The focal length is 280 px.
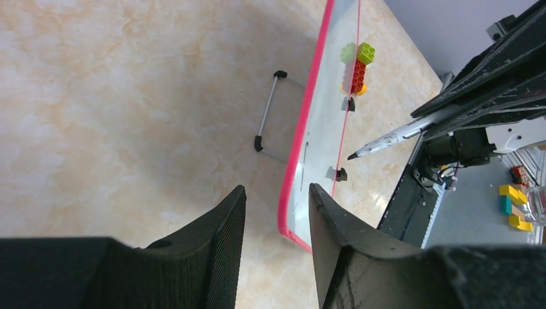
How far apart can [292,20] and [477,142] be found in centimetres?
43.9

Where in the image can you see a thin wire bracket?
(267, 109)

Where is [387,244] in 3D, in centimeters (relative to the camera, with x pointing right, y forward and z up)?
(3.1, 7.8, -2.5)

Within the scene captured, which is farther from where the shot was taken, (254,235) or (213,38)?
(213,38)

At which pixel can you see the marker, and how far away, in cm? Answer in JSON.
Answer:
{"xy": [393, 135], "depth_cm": 18.7}

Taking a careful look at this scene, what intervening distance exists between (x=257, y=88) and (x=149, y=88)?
0.167 metres

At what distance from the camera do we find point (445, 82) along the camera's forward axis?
2.625ft

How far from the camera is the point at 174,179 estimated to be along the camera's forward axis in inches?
14.63

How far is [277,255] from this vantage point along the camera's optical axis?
16.64 inches

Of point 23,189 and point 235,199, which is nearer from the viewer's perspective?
point 235,199

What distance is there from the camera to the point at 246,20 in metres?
0.486

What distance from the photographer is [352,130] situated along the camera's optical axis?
1.841 feet

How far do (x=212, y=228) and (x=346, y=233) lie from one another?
41mm

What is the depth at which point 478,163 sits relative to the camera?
0.560 metres

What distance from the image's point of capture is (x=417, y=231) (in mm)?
588

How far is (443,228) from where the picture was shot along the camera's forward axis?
0.636 metres

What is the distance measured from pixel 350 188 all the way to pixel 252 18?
360 millimetres

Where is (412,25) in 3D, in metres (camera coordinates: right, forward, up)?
(0.383, 0.783, 0.367)

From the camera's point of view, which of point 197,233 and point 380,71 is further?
point 380,71
